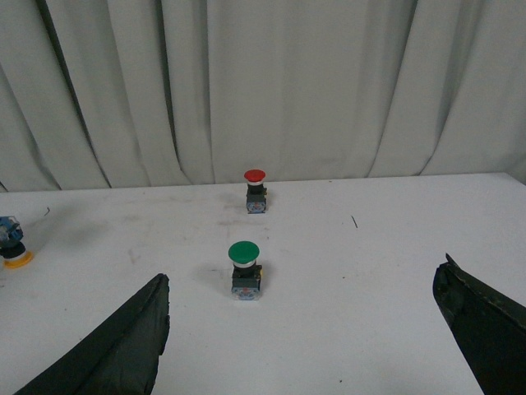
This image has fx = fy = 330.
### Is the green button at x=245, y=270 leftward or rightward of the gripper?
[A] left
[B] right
A

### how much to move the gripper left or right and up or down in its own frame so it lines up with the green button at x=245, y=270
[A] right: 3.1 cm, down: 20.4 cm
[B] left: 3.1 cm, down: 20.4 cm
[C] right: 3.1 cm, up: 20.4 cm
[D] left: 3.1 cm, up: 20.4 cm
B

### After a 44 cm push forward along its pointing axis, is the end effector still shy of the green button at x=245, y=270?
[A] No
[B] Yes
A

